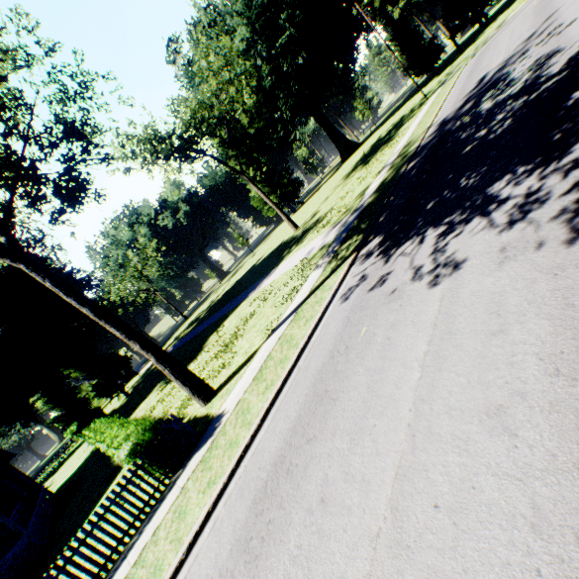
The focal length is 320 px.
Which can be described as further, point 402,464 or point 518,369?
point 402,464

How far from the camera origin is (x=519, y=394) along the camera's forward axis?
143 inches

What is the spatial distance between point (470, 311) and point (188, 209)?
70992 mm

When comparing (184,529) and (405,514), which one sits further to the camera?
(184,529)

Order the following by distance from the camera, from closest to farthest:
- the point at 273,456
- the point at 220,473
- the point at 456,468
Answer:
the point at 456,468 < the point at 273,456 < the point at 220,473

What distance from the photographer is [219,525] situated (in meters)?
6.18

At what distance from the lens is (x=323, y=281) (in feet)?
41.6

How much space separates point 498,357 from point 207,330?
1118 inches

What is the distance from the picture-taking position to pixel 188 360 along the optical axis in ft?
81.6

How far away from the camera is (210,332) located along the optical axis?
27721mm

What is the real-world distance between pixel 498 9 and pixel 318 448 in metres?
85.3

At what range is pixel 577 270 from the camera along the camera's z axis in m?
4.26

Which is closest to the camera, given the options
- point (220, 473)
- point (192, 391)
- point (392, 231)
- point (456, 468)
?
point (456, 468)

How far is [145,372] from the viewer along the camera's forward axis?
48.6m

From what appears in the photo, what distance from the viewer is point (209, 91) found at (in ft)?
110

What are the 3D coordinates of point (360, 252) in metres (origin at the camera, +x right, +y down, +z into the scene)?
(2.75, -1.41, 12.16)

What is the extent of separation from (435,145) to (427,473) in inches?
640

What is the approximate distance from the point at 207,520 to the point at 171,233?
75.9 metres

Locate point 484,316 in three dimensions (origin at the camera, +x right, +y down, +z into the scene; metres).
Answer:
(3.05, 0.42, 4.92)

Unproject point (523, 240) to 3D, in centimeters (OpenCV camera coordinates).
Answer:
(415, -88, 557)

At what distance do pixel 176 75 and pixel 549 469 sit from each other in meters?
75.2

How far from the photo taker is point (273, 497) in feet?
18.2

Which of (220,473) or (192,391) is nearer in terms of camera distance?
(220,473)
